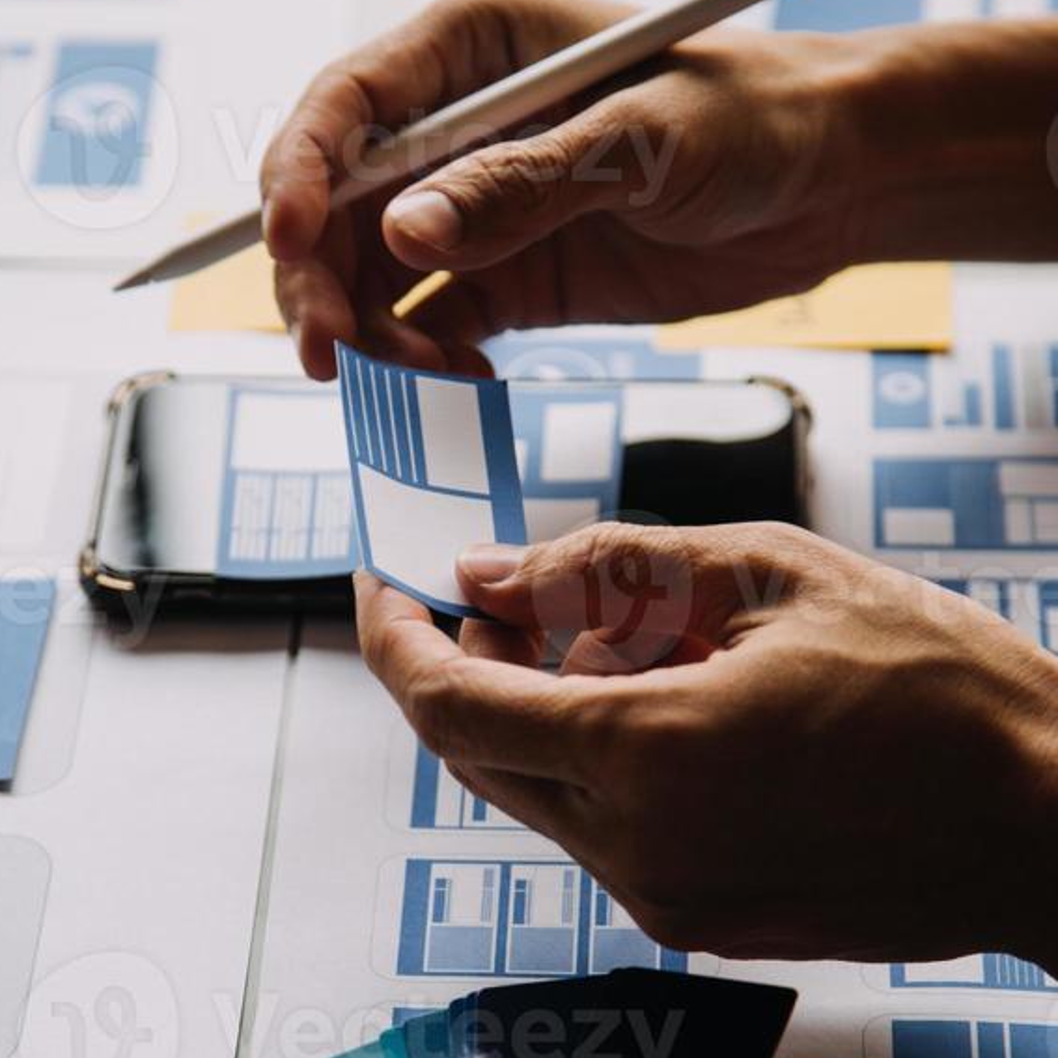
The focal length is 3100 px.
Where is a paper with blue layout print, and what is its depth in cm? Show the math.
Pixel: (428, 473)
Edge pixels: (402, 366), (459, 616)
Size in pixels = sqrt((459 - 402)^2 + (616 - 366)^2) = 256 px
Real size: about 5.1 cm
Depth = focal length * real size / size in pixels = 3100 * 5.1 / 256 = 61.8 cm
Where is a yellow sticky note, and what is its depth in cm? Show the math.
Pixel: (838, 314)
Edge pixels: (655, 340), (950, 299)
Size in pixels = sqrt((950 - 655)^2 + (340 - 299)^2) = 298 px
Real size: about 6.8 cm
Depth = focal length * real size / size in pixels = 3100 * 6.8 / 298 = 70.7 cm
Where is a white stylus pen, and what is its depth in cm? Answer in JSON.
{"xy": [515, 101], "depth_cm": 65.2}
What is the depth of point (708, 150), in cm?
64.9
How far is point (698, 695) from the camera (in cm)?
53.9
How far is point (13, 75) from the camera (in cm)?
76.9
